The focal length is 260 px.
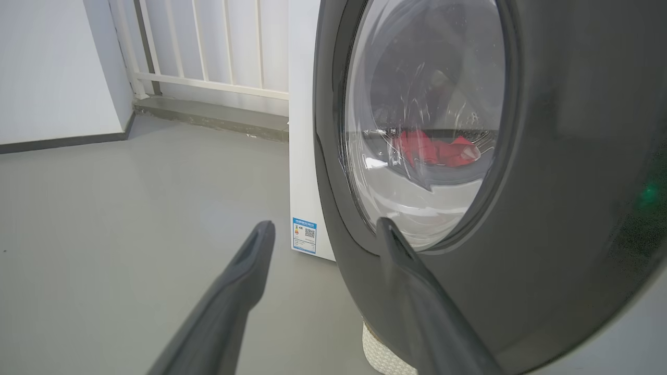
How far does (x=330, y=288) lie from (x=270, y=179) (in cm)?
52.9

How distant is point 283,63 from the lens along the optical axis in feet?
3.699

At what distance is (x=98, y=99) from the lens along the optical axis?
3.585ft

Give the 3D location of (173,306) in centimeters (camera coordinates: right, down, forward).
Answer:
(-32.5, 25.5, 51.5)

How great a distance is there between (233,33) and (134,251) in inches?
37.75

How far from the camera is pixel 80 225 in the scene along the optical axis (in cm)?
69.3

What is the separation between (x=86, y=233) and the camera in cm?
67.1

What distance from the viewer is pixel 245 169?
40.73 inches

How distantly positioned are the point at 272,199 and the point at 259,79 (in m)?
0.646

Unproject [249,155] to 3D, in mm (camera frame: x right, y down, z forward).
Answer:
(-366, -118, 1127)

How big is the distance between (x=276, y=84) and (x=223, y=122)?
0.332 m

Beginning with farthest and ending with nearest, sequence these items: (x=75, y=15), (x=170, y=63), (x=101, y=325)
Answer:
1. (x=170, y=63)
2. (x=75, y=15)
3. (x=101, y=325)

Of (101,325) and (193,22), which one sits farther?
(193,22)

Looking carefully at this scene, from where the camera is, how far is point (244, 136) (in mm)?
1291

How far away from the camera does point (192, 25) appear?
1118mm

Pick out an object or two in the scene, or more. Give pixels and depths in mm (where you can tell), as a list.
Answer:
- white railing (202, 47): 1167 mm
- door (547, 182)

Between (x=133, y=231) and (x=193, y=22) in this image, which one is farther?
(x=193, y=22)

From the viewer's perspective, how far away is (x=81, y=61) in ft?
3.300
